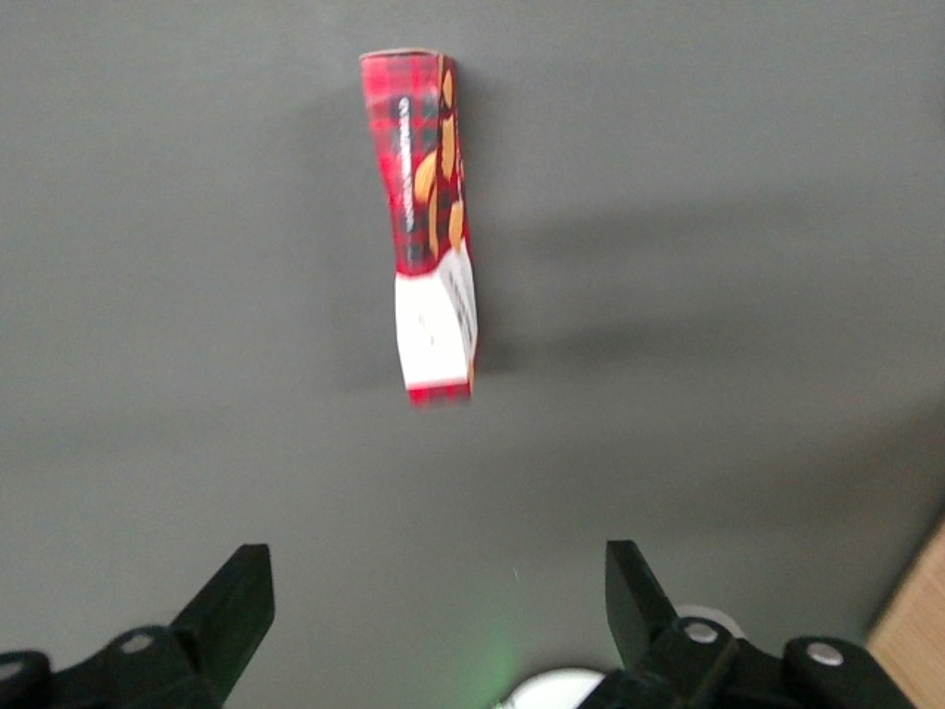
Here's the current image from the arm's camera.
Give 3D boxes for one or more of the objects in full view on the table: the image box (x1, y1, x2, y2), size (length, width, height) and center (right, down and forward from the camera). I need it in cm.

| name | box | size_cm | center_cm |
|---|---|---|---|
| red shortbread cookie box | [360, 49, 478, 405] | [20.2, 5.0, 10.3] | [-2.7, -8.3, 38.0] |

